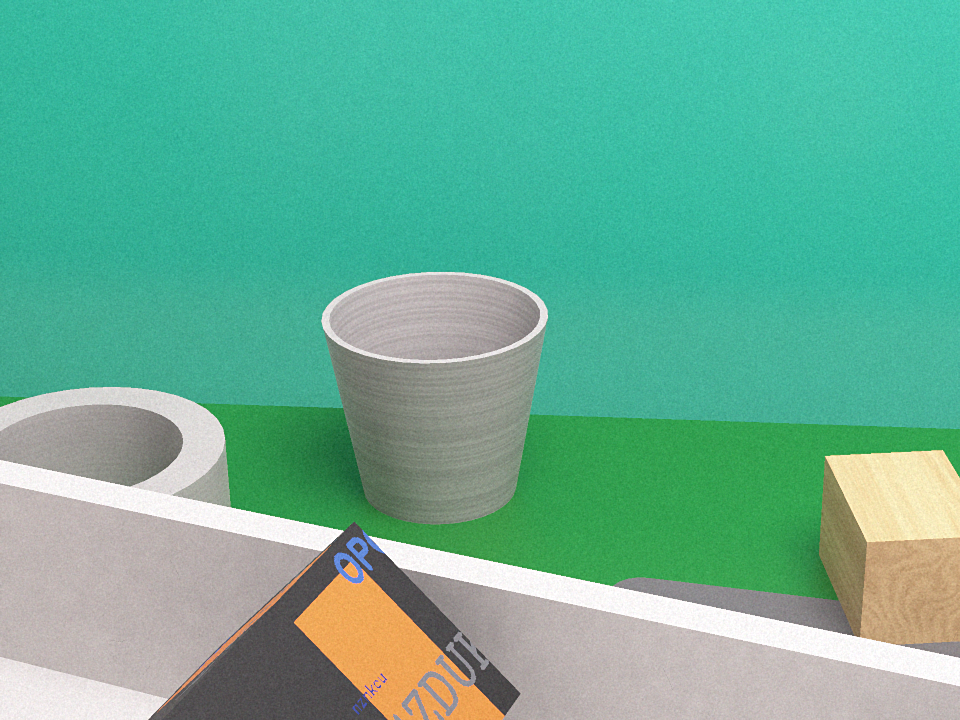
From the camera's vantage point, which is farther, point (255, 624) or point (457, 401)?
point (457, 401)

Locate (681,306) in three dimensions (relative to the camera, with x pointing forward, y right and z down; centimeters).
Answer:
(95.1, 9.7, -2.6)

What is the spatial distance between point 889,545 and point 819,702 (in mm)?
128

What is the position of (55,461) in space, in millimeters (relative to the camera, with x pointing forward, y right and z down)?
(785, -168, 40)

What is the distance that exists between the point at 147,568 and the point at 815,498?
28.5 centimetres

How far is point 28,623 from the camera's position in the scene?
2.252 ft

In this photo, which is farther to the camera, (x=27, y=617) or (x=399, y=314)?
(x=399, y=314)

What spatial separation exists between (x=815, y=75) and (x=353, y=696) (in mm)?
463

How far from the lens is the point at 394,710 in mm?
539

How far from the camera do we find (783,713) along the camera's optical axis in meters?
0.57

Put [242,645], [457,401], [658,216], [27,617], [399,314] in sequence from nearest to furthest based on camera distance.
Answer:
[242,645] < [27,617] < [457,401] < [399,314] < [658,216]

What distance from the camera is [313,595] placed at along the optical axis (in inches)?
21.50

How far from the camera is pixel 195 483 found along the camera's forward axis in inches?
28.38

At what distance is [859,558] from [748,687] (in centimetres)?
13.3

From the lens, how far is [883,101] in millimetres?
897

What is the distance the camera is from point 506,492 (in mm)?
795

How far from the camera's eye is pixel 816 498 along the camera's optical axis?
0.80 metres
